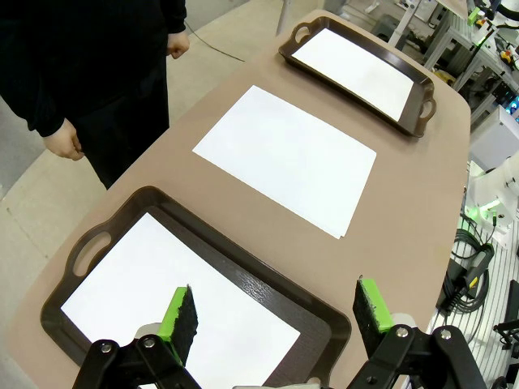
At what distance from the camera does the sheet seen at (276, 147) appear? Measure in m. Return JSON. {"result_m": 0.534}
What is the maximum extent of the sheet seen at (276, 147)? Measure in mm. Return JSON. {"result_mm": 298}
